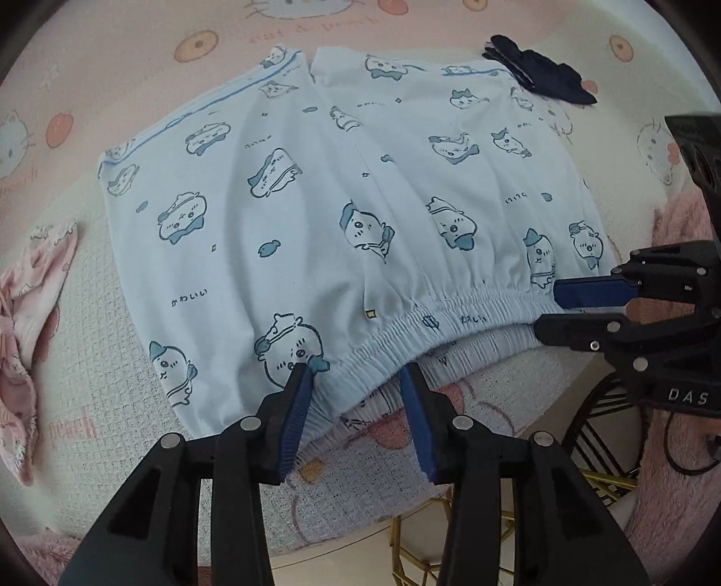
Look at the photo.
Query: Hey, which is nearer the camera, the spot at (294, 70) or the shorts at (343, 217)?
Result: The closer one is the shorts at (343, 217).
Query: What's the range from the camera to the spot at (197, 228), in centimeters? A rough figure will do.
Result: Maybe 16 cm.
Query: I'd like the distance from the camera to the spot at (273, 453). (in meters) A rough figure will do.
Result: The spot at (273, 453) sits about 0.07 m away.
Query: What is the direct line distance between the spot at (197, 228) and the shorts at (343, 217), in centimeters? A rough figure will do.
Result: Straight line: 10 cm.
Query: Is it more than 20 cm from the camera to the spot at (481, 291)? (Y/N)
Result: N
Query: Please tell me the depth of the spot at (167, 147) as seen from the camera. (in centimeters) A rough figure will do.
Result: Maybe 19 cm.
